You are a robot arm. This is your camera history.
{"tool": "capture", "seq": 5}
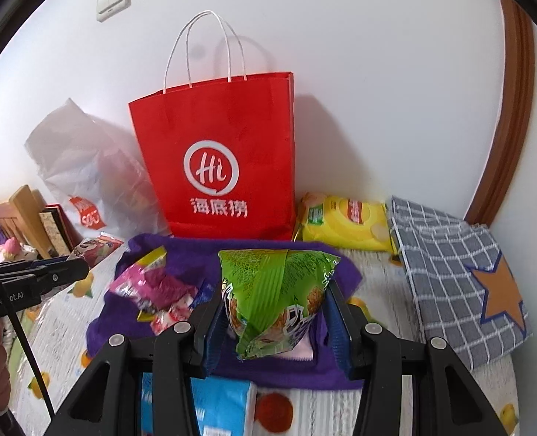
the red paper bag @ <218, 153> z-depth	28.8 centimetres
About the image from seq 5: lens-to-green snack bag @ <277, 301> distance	8.6 centimetres
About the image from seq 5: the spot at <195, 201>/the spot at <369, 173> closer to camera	The spot at <195, 201>
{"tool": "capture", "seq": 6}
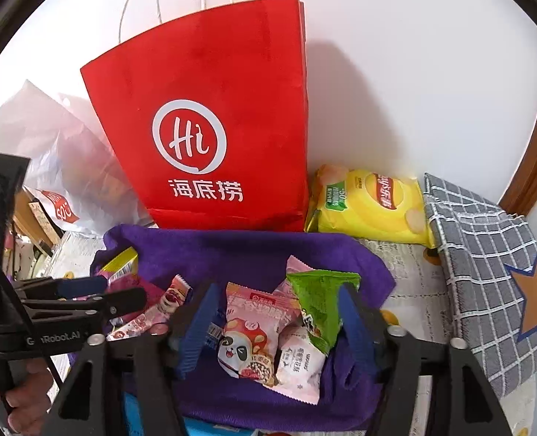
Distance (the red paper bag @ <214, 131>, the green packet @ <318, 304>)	17.8 centimetres
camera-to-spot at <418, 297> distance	21.9 centimetres
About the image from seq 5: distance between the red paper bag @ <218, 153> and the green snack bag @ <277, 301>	24.4 centimetres
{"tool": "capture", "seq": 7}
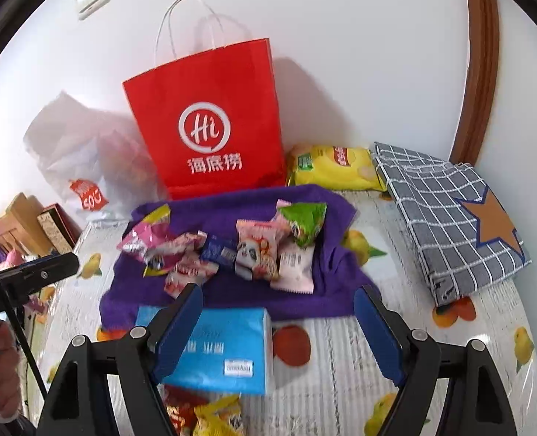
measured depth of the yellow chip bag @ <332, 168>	39.5 centimetres
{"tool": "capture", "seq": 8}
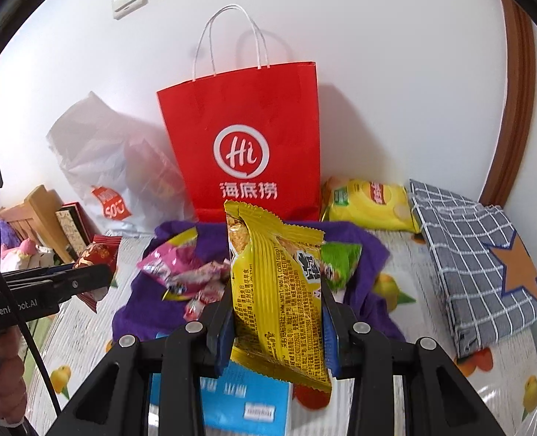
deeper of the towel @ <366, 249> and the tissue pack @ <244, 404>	The towel
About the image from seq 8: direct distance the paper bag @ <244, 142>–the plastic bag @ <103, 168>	24.8 centimetres
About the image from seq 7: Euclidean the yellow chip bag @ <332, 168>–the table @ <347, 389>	34.9 centimetres
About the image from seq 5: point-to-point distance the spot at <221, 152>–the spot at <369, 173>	28.4 centimetres
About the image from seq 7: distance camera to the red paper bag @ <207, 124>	31.3 centimetres
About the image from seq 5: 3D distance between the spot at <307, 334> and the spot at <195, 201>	25.2 centimetres
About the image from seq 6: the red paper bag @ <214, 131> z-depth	19.1 centimetres
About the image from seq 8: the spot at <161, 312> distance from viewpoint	28.0 centimetres
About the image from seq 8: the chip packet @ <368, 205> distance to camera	37.0 centimetres
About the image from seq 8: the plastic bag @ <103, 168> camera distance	30.6 centimetres
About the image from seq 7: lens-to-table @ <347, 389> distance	18.1 centimetres
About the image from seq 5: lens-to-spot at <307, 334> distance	25.1 centimetres
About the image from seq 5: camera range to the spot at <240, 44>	28.5 centimetres
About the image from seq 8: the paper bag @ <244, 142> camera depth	30.6 centimetres
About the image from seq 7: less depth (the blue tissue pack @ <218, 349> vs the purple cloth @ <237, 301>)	The blue tissue pack
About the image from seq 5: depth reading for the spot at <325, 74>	30.7 centimetres
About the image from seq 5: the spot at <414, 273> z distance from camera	26.8 centimetres
